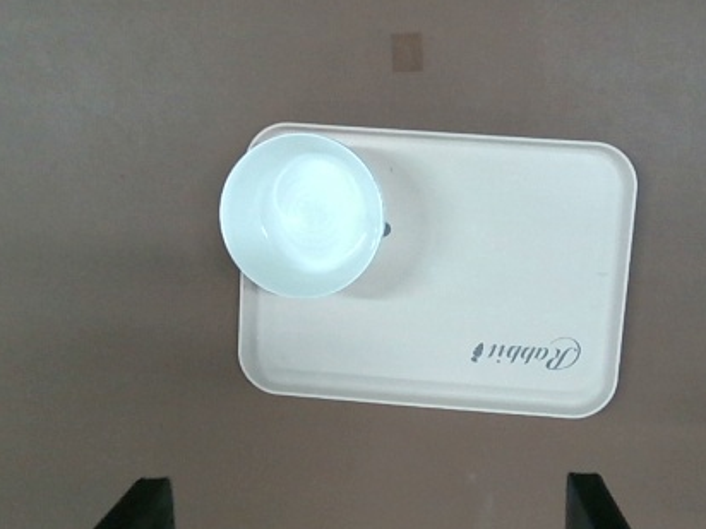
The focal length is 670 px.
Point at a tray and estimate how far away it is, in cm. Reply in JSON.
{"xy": [487, 305], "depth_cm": 53.1}
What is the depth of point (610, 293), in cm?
52.4
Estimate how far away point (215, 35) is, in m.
0.52
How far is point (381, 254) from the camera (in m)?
0.53
